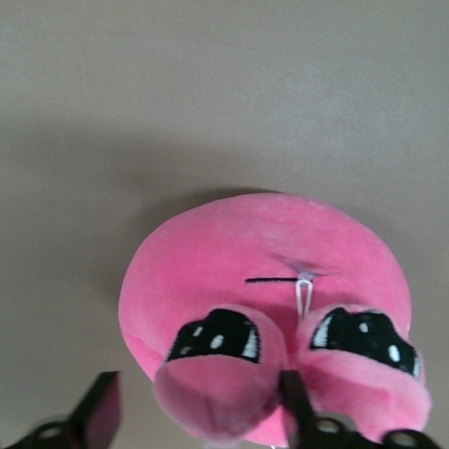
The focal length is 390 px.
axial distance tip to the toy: 3 centimetres
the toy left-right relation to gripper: right
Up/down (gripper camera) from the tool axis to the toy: up
